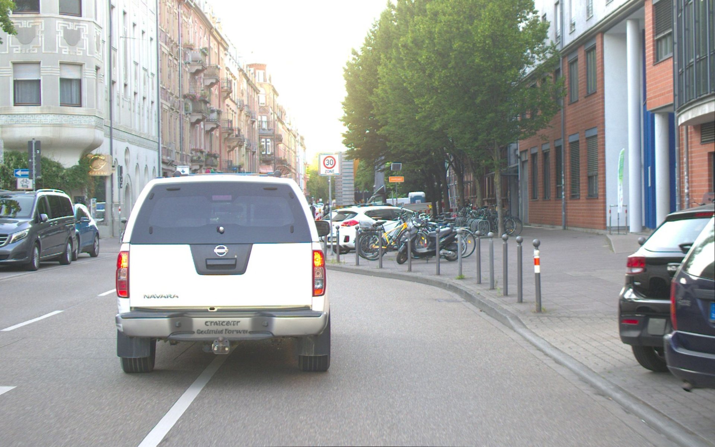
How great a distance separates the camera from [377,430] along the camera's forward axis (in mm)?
8669

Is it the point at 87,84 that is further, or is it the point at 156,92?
the point at 156,92

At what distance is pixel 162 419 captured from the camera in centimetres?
902

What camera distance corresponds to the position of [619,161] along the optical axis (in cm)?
4452

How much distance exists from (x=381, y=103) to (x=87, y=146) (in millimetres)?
21722

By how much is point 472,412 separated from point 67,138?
143 feet

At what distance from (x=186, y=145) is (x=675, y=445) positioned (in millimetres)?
70778

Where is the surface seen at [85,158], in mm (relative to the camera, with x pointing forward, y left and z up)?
(52422, 11071, 2455)

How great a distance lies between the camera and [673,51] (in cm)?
3682

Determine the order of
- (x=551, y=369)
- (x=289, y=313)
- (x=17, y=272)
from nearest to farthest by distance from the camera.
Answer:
(x=289, y=313) < (x=551, y=369) < (x=17, y=272)

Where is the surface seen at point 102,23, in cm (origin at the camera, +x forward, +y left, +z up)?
(5220, 1033, 793)

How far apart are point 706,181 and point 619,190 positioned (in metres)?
11.8

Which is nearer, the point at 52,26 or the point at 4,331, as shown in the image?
the point at 4,331

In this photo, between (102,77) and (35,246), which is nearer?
(35,246)

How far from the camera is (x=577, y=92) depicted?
45155mm

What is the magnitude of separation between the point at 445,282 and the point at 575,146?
93.0 feet

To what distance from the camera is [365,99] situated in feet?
231

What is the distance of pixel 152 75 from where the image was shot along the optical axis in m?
68.7

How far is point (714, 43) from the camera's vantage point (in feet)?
94.0

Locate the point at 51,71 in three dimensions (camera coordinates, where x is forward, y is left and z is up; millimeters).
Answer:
(51153, 12175, 5869)

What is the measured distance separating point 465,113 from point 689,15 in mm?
14306

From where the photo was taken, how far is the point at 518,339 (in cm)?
1470

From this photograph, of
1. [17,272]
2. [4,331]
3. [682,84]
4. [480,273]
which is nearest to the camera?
[4,331]
